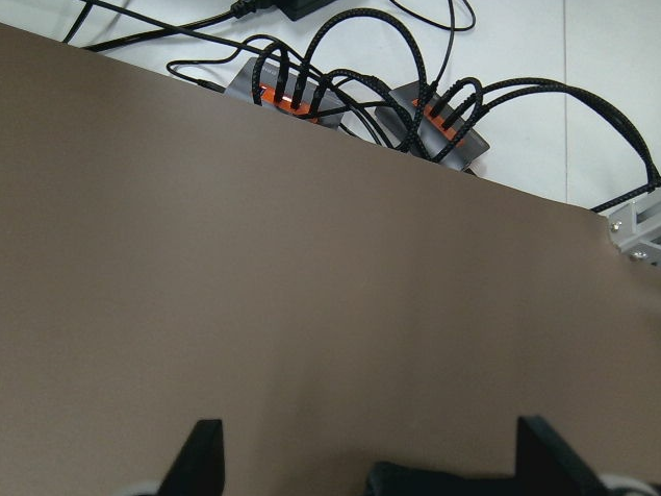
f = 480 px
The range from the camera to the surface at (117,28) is 0.42 metres.
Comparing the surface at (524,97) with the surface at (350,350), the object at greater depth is the surface at (524,97).
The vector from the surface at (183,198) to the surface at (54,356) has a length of 0.11 metres.
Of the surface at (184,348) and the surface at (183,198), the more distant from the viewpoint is the surface at (183,198).
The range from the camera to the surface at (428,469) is 0.26 metres.
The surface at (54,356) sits 0.24 metres from the camera.
